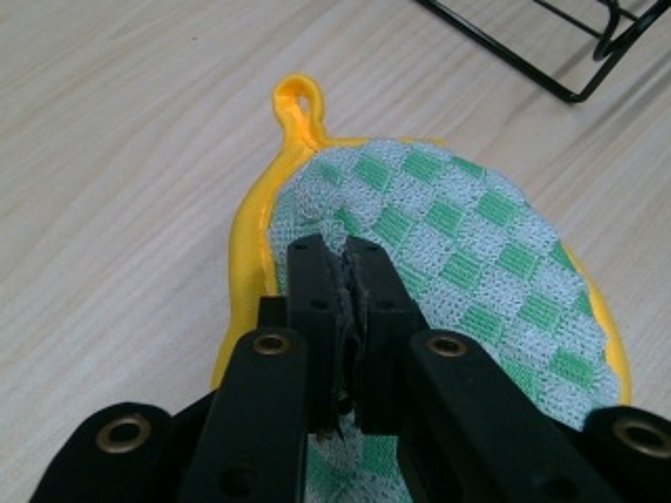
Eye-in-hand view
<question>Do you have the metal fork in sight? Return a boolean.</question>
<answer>false</answer>
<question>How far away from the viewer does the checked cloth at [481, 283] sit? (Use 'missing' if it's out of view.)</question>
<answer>The camera is separated from the checked cloth at [481, 283] by 0.133 m.</answer>
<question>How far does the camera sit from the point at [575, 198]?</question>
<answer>In camera coordinates, the point at [575, 198] has a depth of 0.202 m.</answer>
